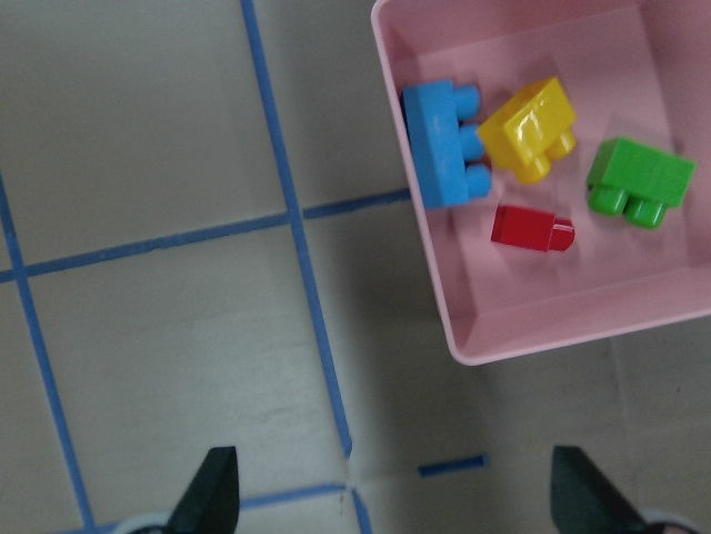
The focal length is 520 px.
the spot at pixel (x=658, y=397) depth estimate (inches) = 17.1
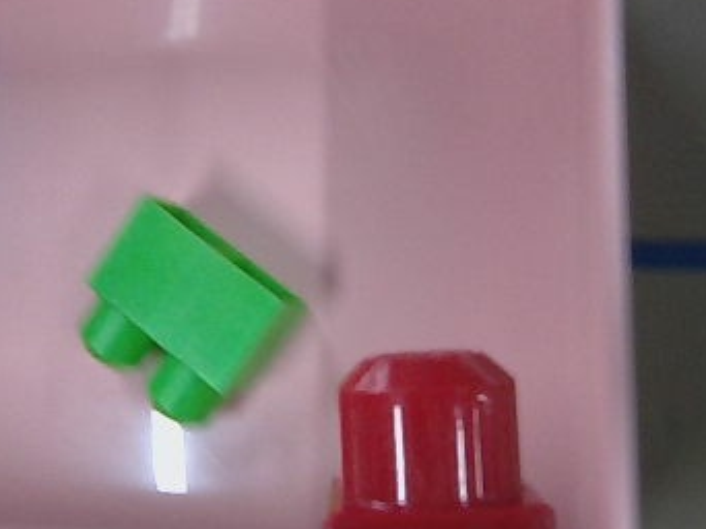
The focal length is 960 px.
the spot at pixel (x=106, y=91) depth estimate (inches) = 14.6
